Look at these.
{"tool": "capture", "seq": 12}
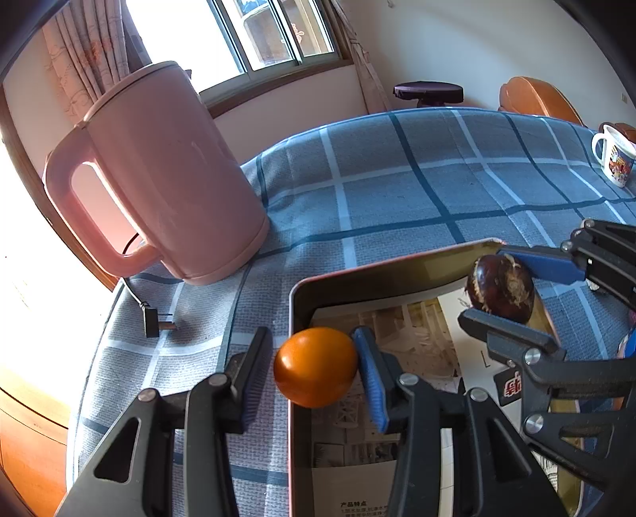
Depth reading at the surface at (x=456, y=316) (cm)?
Around 14.7 cm.

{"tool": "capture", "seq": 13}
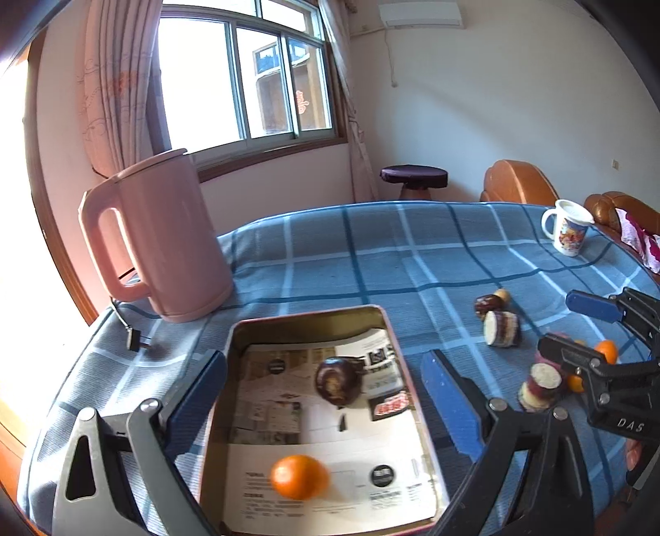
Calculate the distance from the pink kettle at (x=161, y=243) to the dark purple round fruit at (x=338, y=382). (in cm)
Just about 26.4 cm.

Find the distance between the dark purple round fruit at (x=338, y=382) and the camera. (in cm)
That's 19.2 cm.

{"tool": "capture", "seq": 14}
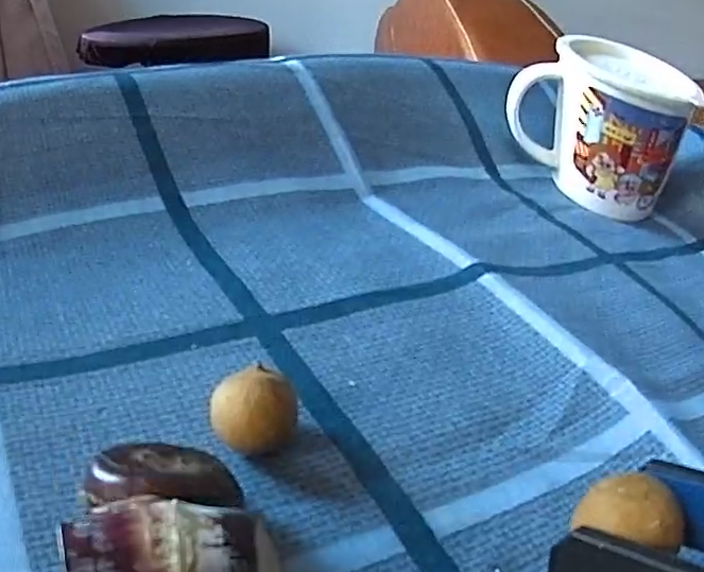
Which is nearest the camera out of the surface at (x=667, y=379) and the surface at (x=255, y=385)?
The surface at (x=255, y=385), I think.

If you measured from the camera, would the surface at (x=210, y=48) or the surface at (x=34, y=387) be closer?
It's the surface at (x=34, y=387).

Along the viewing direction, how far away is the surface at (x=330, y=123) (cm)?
Maybe 37.2 cm.

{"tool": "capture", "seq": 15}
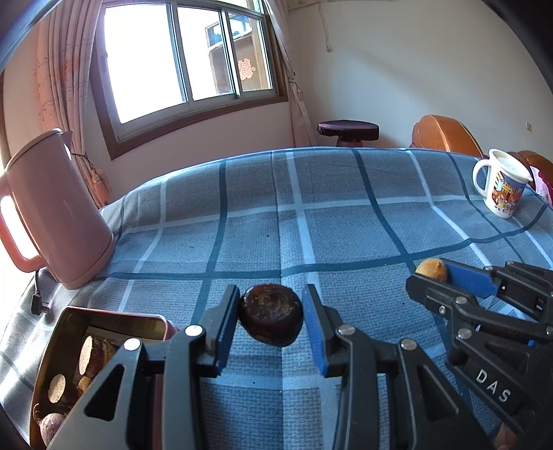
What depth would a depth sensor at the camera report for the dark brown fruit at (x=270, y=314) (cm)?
10.6 cm.

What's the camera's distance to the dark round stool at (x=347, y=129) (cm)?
The dark round stool at (x=347, y=129) sits about 159.5 cm away.

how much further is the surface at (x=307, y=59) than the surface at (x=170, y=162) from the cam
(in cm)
About 67.0 cm further away.

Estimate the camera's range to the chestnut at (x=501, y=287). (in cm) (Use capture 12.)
8.8 cm, roughly.

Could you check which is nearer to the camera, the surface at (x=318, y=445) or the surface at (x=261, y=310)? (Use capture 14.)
The nearer one is the surface at (x=318, y=445).

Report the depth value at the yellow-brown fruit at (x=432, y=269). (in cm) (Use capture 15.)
It's about 10.8 cm away.

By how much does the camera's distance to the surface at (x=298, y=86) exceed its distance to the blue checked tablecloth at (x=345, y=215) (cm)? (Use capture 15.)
My estimate is 171.3 cm.

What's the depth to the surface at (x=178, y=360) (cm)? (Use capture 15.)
Depth: 5.9 cm.

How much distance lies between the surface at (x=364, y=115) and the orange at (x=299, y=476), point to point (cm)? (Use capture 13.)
Close to 277.9 cm.

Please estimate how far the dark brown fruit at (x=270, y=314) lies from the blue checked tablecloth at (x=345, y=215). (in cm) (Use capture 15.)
The distance is about 18.9 cm.

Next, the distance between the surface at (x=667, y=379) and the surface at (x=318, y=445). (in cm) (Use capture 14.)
Straight line: 15.8 cm.

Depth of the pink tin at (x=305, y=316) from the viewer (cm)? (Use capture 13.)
I'd say 24.2 cm.

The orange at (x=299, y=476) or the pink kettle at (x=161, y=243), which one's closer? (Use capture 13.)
It's the orange.

